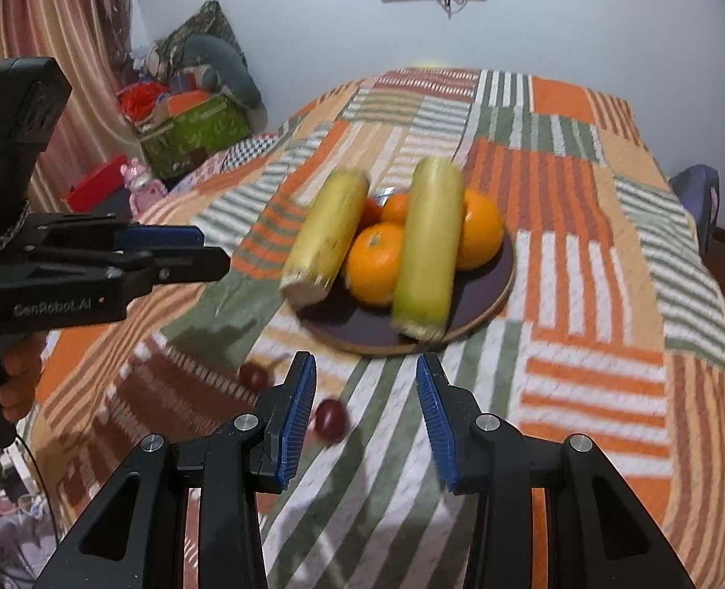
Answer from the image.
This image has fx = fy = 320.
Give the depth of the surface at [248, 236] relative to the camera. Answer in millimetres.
326 millimetres
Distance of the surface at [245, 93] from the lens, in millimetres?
1271 millimetres
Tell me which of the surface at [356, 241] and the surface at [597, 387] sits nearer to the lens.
the surface at [597, 387]
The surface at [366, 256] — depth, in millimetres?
218 millimetres
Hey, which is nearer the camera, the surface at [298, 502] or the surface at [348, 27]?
the surface at [298, 502]
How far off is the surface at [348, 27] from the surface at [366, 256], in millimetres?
1318 millimetres
